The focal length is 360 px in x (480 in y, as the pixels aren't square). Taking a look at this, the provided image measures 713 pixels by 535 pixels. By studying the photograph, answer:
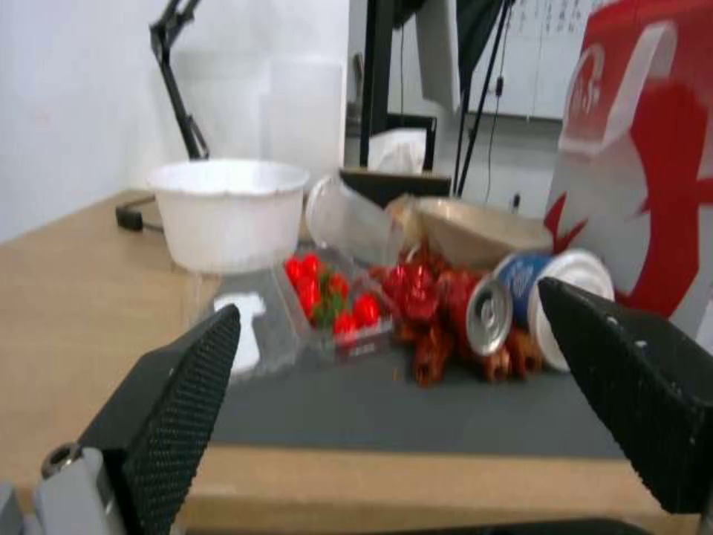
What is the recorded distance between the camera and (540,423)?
0.290 m

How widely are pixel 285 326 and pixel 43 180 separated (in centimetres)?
80.0

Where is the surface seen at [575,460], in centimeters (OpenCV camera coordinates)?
(15.9, 10.2, 26.1)

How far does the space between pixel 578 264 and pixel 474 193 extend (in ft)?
9.207

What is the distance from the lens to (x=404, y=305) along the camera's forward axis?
0.366 m

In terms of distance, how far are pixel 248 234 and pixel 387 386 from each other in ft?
0.807

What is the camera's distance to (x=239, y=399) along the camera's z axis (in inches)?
11.40

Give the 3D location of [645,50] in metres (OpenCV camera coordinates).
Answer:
(0.316, -0.186, 0.391)

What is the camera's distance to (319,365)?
33.3 cm

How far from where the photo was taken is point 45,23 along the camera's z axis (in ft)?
2.322

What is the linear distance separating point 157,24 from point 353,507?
70.2cm

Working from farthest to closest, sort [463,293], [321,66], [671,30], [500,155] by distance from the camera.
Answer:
[500,155] → [321,66] → [671,30] → [463,293]

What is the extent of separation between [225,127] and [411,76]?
2147 millimetres

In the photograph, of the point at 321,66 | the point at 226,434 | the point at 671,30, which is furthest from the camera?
the point at 321,66

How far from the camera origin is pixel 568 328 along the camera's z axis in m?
0.101

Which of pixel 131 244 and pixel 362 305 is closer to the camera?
pixel 362 305

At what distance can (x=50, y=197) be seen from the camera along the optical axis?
805mm

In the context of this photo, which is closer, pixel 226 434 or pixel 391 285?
pixel 226 434

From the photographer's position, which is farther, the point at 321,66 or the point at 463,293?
the point at 321,66

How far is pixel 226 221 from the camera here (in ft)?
1.449

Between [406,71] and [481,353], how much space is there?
102.15 inches

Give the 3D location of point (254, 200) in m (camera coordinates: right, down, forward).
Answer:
(-0.128, -0.068, 0.441)

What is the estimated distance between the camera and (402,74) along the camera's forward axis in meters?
2.627
